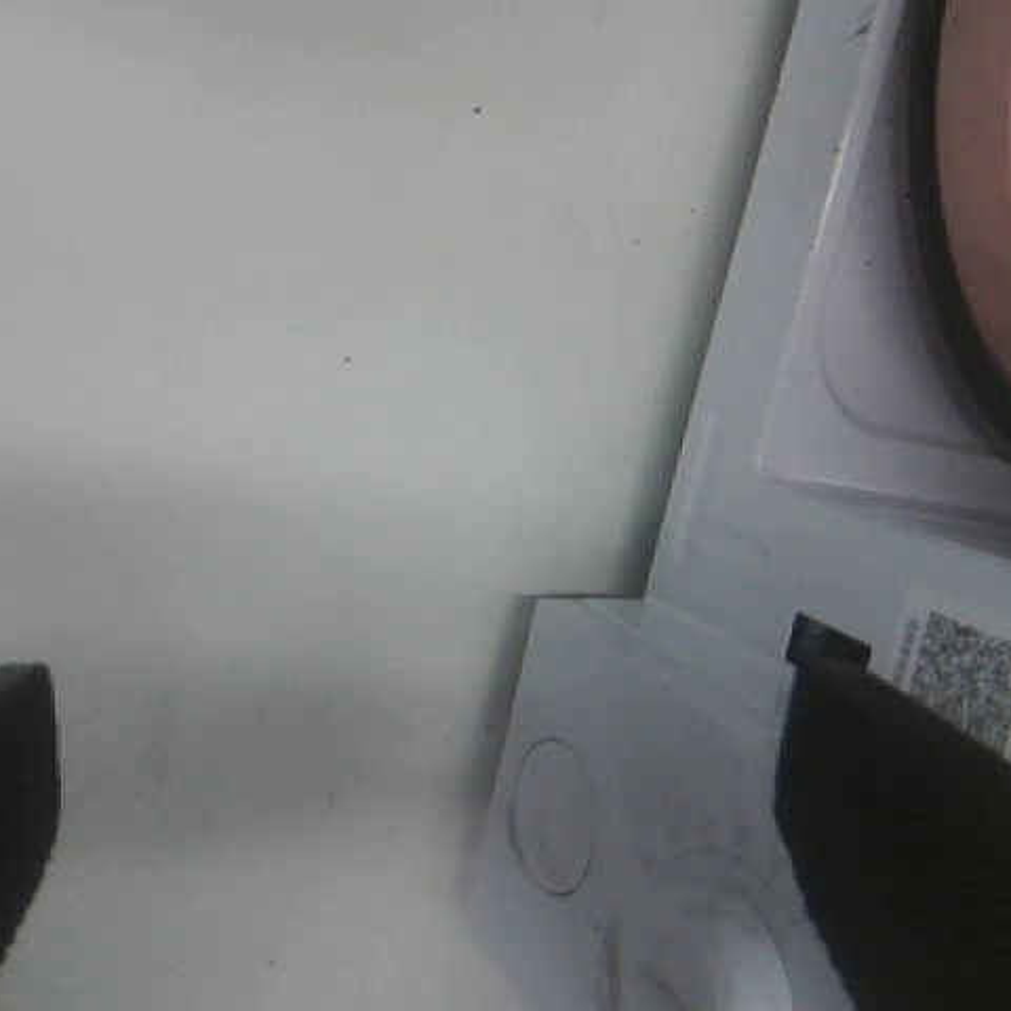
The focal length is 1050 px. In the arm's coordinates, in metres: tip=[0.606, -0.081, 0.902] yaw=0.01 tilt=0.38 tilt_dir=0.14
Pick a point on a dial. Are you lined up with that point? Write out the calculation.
Dial: pixel (672, 959)
Going straight down, the gripper lands at: (179, 415)
Error right in the image ≈ 0.067 m
Error up in the image ≈ -0.083 m
Image right, in the arm's axes = (cos(yaw), sin(yaw)) = (cos(0.01), sin(0.01)) = (1.000, 0.010)
Image up, in the arm's axes = (-sin(yaw), cos(yaw)) = (-0.010, 1.000)
Move = error right · image right + error up · image up = 0.067 · (1.000, 0.010) + (-0.083) · (-0.010, 1.000) = (0.068, -0.082) m
New position = tip + move = (0.606, -0.081) + (0.068, -0.082) = (0.674, -0.163) m
Distance to move = √(0.068² + (-0.082)²) = 0.107 m
Lined up (within 0.02 m)? 0.107 ≥ 0.02, so no
